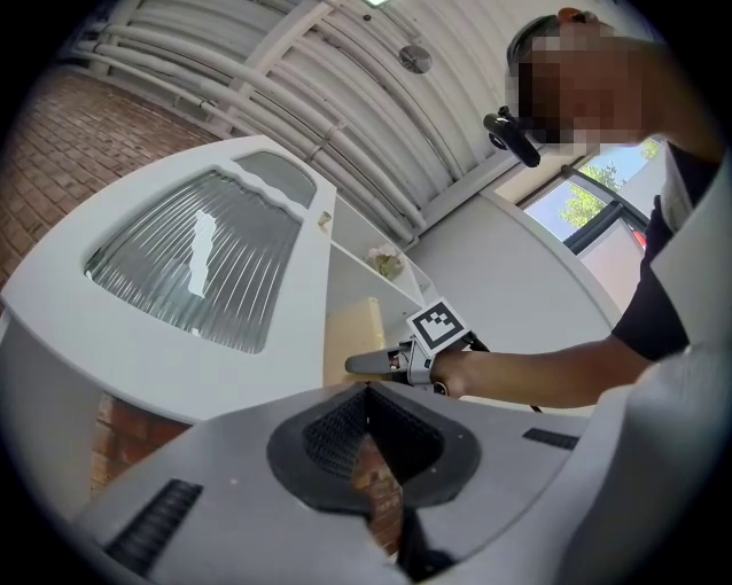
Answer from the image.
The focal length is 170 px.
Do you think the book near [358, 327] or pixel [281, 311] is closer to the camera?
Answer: Pixel [281, 311].
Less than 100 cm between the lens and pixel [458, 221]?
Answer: No.
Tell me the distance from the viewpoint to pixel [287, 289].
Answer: Approximately 19.6 cm.
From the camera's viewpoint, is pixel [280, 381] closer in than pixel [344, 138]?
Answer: Yes.
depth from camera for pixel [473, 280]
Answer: Approximately 115.6 cm.
